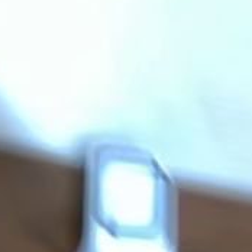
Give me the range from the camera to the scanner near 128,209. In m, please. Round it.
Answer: The scanner near 128,209 sits about 0.49m away.
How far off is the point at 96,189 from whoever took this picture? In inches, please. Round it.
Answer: Approximately 19in.
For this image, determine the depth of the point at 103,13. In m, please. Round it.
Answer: 0.41m, roughly.
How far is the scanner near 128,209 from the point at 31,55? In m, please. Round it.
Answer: Looks like 0.18m.
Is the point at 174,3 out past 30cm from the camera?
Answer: Yes
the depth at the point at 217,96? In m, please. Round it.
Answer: Around 0.50m.
